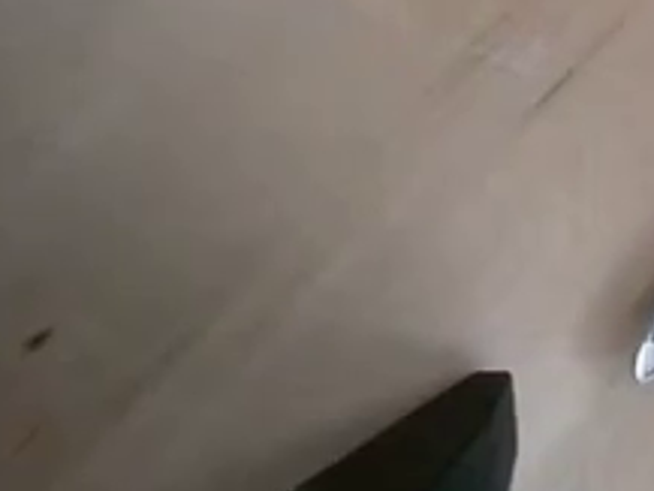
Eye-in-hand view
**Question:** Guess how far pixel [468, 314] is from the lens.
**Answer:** approximately 107mm

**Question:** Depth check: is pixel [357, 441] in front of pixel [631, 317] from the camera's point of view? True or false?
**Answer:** true

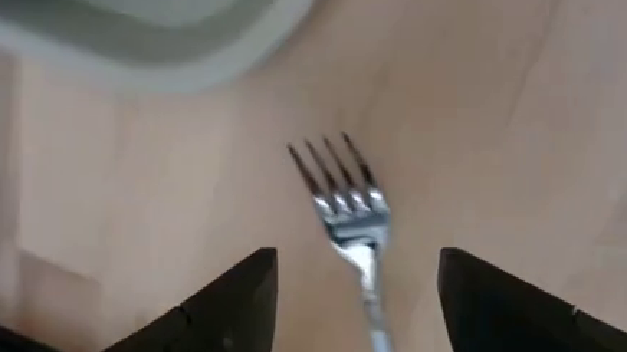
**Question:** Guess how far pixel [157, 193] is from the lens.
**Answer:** approximately 199mm

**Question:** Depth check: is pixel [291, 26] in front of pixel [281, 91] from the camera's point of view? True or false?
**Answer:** true

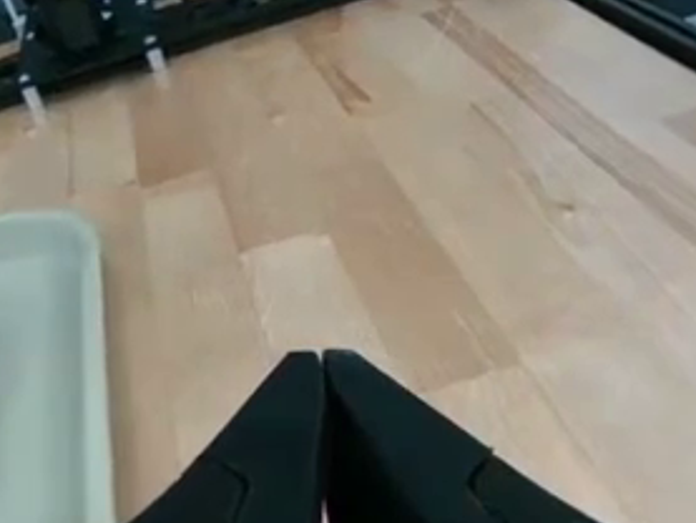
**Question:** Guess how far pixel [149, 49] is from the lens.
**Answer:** approximately 653mm

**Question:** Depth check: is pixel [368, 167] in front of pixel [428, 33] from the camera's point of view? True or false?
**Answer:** true

